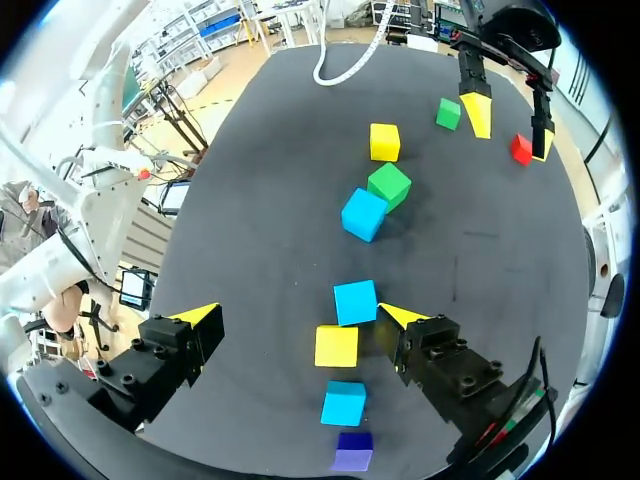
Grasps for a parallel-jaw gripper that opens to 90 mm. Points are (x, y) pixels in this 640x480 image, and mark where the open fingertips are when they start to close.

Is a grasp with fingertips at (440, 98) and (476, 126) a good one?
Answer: No

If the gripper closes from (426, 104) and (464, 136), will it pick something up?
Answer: Yes

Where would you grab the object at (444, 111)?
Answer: [[429, 111], [462, 124]]

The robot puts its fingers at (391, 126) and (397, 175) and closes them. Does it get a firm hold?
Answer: Yes

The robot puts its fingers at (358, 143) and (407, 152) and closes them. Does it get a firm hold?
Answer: Yes

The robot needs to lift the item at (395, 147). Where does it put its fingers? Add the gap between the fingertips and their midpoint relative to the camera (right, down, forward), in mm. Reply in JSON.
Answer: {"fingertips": [[360, 146], [404, 149]], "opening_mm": 52, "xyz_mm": [86, -95, 213]}

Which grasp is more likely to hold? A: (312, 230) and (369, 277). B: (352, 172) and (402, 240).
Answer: B

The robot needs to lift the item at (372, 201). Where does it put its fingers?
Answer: [[353, 190], [397, 221]]

